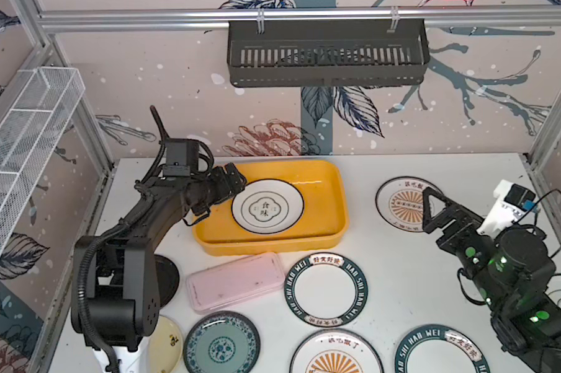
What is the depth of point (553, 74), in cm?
106.5
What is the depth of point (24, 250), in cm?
92.7
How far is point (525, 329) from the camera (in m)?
0.57
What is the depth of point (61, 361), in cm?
89.5
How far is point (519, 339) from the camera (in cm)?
57.9
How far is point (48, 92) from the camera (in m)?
0.94
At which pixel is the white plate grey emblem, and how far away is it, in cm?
(266, 207), 110.7 cm
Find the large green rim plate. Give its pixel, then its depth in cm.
(442, 370), 86.1 cm
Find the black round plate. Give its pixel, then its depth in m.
(167, 279), 0.972 m
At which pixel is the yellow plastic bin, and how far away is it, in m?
(323, 223), 1.066 m
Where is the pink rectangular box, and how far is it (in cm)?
(251, 277), 97.9 cm
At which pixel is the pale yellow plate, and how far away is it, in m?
(165, 349), 0.888 m
